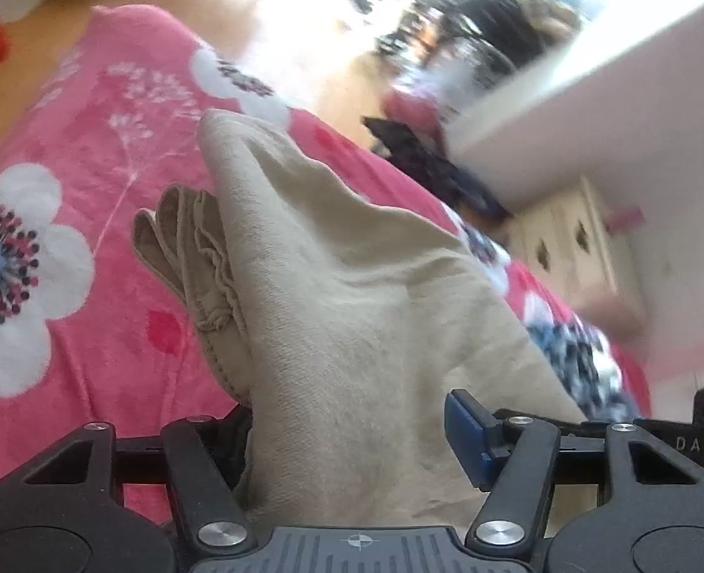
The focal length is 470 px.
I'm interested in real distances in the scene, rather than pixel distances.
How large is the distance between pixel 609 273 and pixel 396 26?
4.981ft

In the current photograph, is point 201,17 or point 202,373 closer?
point 202,373

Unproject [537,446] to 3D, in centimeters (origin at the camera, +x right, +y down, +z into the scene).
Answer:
(3.8, 3.3, 8.7)

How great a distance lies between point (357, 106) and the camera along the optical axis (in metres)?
1.819

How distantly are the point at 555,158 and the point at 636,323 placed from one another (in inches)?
29.16

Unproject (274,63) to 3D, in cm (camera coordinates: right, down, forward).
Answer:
(-29.0, -82.2, 157.9)

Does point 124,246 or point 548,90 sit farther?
point 548,90

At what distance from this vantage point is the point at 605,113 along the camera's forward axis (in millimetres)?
1528

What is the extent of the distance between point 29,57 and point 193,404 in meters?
1.104

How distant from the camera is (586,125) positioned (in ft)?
5.216

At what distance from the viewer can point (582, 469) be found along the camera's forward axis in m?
0.085

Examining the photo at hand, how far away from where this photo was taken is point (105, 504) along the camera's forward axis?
6.2 centimetres

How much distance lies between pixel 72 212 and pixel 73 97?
17.2 cm

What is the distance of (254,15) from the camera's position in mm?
1610

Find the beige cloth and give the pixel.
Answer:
[361,277]

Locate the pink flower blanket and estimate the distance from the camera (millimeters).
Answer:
(47,177), 434 millimeters

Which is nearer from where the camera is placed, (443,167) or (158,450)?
(158,450)

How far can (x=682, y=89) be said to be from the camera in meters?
1.338

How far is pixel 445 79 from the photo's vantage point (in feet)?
6.008
